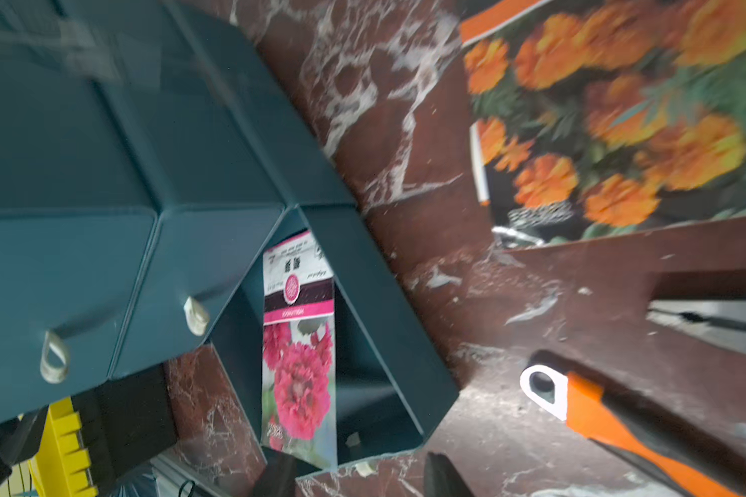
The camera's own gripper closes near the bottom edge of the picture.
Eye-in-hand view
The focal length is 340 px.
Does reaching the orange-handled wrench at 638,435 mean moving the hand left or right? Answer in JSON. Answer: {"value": "right"}
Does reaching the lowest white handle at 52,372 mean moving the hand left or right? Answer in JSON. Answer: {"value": "left"}
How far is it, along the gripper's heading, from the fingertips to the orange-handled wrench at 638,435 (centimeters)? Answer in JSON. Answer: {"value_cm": 5.9}
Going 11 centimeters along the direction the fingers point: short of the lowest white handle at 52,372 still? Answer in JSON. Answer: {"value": false}
